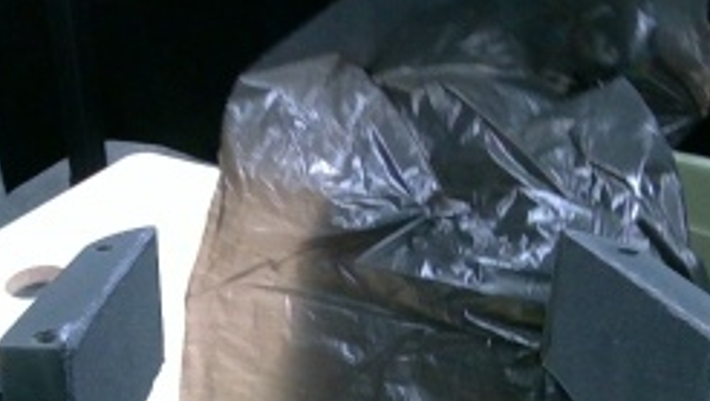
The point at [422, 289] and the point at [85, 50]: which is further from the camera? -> The point at [85, 50].
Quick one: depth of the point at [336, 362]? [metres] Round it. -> About 0.12 metres.
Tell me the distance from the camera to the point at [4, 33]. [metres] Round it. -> About 1.43 metres.
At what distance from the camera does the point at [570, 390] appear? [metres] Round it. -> About 0.10 metres.
